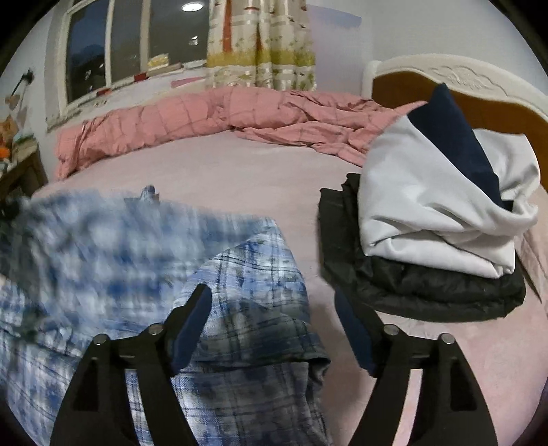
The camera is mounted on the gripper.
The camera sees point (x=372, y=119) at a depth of 53 cm.
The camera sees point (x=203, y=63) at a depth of 86 cm.
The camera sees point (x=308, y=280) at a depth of 23 cm.
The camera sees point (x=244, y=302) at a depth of 17 cm.
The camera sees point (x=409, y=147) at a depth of 18 cm.
